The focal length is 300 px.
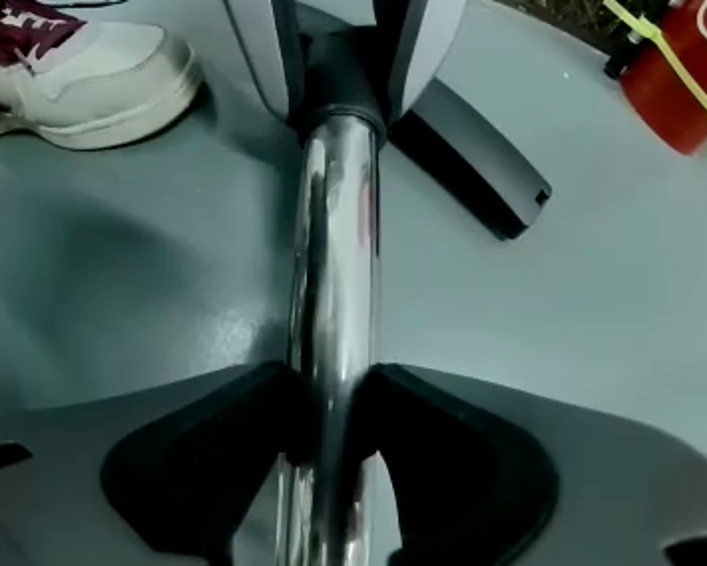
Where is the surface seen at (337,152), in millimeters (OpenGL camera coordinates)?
(-6, 49, -105)

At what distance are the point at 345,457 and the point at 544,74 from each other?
33.6 centimetres

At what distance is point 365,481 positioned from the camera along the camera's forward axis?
104 millimetres

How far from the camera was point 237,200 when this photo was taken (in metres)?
0.158

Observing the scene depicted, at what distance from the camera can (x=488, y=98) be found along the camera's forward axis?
19.8cm

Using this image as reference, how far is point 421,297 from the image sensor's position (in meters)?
0.156

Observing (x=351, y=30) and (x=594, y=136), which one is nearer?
(x=351, y=30)

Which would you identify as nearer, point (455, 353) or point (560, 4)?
point (455, 353)

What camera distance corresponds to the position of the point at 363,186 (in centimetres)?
10.7

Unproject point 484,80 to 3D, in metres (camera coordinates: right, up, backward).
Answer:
(0.114, 0.163, -0.204)

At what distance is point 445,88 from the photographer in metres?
0.148

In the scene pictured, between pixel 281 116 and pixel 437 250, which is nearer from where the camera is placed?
pixel 281 116

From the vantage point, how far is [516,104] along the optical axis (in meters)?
0.201

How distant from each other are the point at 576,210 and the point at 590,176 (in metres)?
0.042

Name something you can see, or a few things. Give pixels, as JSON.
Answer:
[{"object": "yellow tag", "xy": [654, 32]}]

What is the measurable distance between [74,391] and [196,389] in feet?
0.374

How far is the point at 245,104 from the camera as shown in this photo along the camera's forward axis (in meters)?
0.175

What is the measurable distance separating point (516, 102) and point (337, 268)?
0.723ft
